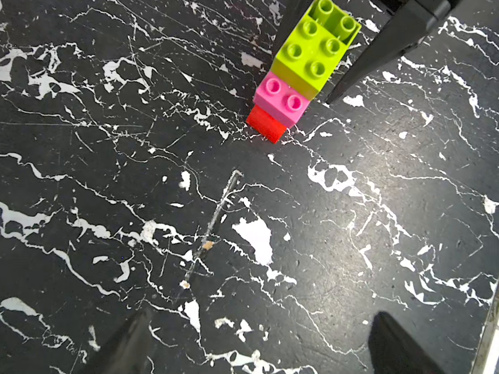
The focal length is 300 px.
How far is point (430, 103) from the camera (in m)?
0.286
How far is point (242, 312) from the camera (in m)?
0.244
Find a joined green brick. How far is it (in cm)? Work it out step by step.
Pixel: (309, 56)
Endpoints: (292, 31), (339, 63)
Span in the image = √((339 − 292)² + (63 − 31)²) = 57 px
True span ≈ 3.1 cm
Depth = focal length × true span ÷ span in the image = 300 × 3.1 ÷ 57 = 16.3 cm
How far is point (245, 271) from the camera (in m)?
0.248
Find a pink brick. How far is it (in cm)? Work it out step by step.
Pixel: (277, 97)
Endpoints: (259, 85), (300, 116)
Span in the image = √((300 − 259)² + (116 − 85)²) = 51 px
True span ≈ 3.2 cm
Depth = focal length × true span ÷ span in the image = 300 × 3.2 ÷ 51 = 18.8 cm
